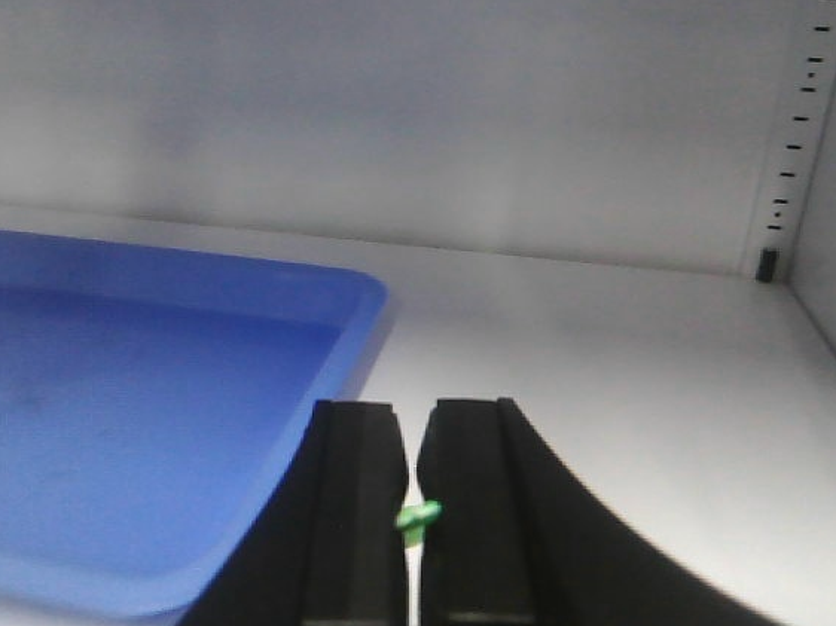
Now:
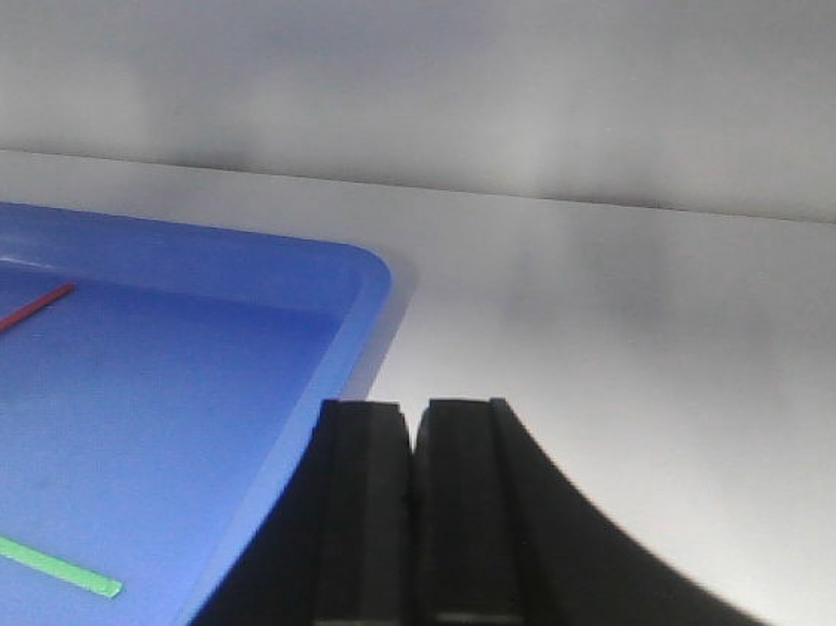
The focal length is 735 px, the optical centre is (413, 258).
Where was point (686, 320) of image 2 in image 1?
[615, 337]
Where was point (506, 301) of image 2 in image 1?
[472, 322]
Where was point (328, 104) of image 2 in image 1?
[317, 171]
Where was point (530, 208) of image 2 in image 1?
[486, 261]
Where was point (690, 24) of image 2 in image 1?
[611, 116]
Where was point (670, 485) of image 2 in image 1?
[608, 441]
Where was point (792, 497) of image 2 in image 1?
[699, 448]
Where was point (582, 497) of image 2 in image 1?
on the gripper
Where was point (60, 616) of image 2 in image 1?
[133, 523]
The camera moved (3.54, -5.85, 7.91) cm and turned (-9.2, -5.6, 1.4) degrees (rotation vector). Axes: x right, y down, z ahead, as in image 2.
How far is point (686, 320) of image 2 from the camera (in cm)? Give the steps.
Same point in image 1: (615, 337)
Lens distortion: small
Without the rotation = (615, 337) rotated by (9.2, 5.6, -1.4) degrees = (694, 213)
Disparity in y = 213 − 320 = -107 px
Pixels from centre = 213 − 258 = -45 px
Depth = (focal length × move down − pixels from centre × move ahead) ÷ disparity = (735 × (-5.85) − (-45) × 7.91) ÷ (-107) = (-4299.75 − (-355.95)) ÷ (-107) = -3943.8 ÷ (-107) = 36.9 cm
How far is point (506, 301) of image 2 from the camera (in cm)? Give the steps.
Same point in image 1: (472, 322)
Lens distortion: small
Without the rotation = (472, 322) rotated by (9.2, 5.6, -1.4) degrees = (545, 201)
Disparity in y = 201 − 301 = -100 px
Pixels from centre = 201 − 258 = -57 px
Depth = (focal length × move down − pixels from centre × move ahead) ÷ disparity = (735 × (-5.85) − (-57) × 7.91) ÷ (-100) = (-4299.75 − (-450.87)) ÷ (-100) = -3848.88 ÷ (-100) = 38.5 cm
